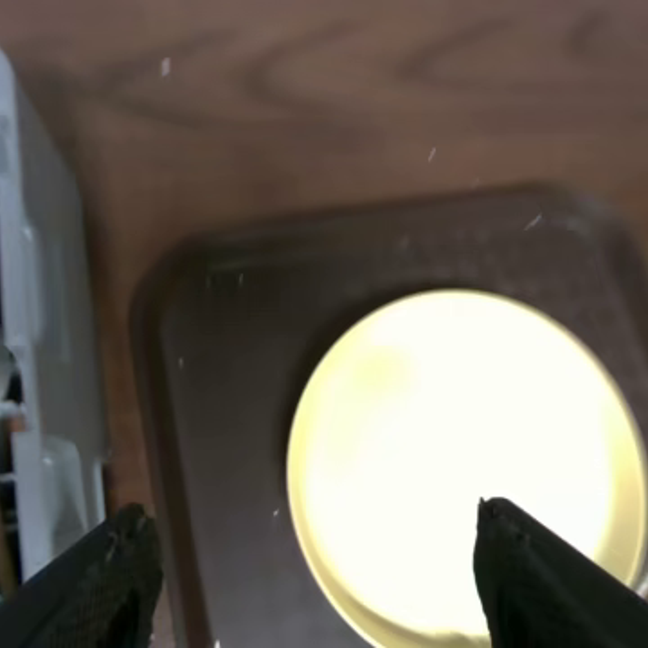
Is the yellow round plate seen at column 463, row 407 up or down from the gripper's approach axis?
Down.
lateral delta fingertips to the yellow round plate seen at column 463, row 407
Right by 8.2 centimeters.
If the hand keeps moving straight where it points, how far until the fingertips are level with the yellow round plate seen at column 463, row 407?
19.0 centimeters.
